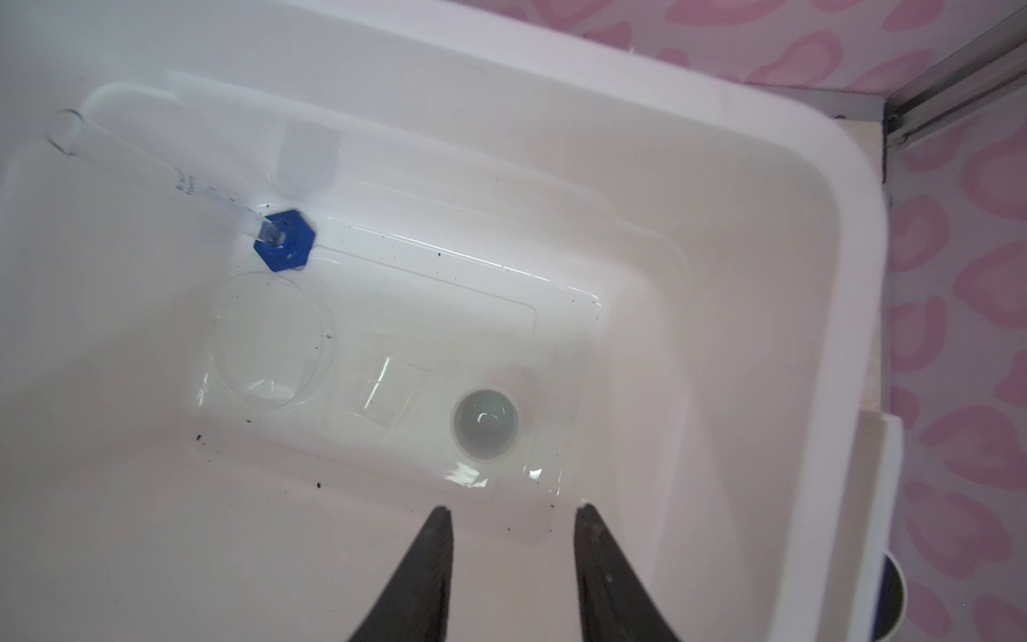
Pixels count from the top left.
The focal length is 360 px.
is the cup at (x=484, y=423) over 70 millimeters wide nope
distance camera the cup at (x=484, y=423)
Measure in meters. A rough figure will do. 0.26
